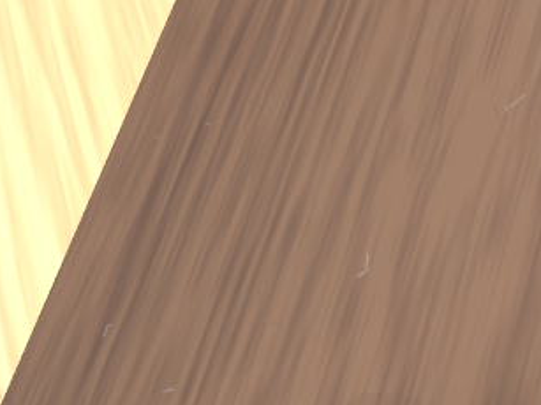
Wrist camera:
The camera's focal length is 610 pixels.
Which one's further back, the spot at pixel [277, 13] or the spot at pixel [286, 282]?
the spot at pixel [277, 13]

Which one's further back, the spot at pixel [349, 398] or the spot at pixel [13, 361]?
the spot at pixel [13, 361]

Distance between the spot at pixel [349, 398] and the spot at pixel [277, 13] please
3.9 in

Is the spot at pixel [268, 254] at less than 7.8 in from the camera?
yep

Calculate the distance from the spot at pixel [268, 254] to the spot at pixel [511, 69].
2.9 in

